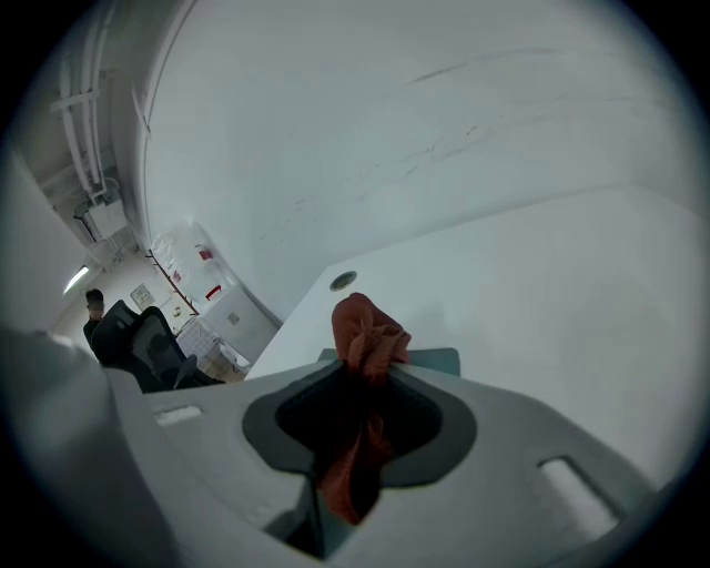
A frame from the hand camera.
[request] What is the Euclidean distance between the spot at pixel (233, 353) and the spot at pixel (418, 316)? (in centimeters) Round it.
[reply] Around 128 centimeters.
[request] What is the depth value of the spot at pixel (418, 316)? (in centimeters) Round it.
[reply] Around 20 centimeters.
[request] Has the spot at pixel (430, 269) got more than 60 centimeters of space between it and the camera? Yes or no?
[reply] No.
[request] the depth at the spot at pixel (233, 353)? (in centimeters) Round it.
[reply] Around 96 centimeters.
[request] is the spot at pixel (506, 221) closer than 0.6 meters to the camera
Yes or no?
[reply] Yes.
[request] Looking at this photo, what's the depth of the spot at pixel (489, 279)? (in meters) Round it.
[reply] Around 0.18 meters.
